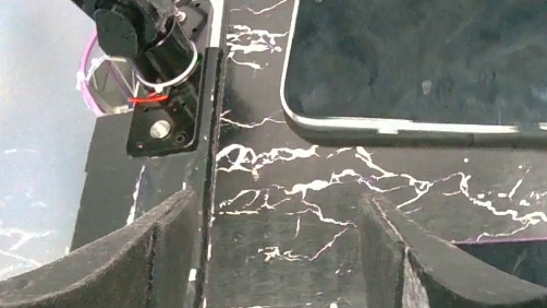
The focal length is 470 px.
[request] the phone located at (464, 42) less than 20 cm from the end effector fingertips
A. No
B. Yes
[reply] B.
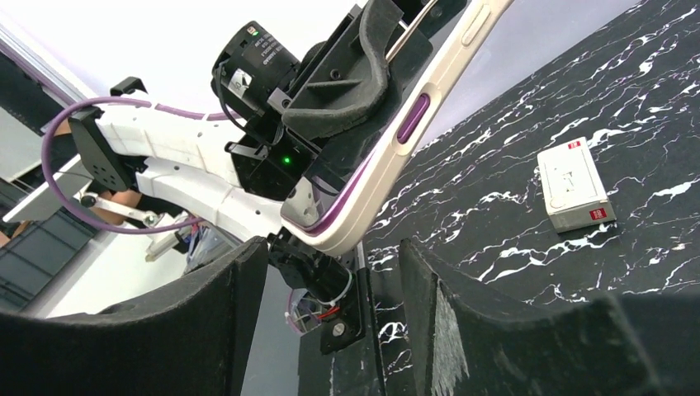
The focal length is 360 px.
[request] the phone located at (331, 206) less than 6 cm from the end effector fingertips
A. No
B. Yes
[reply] B.
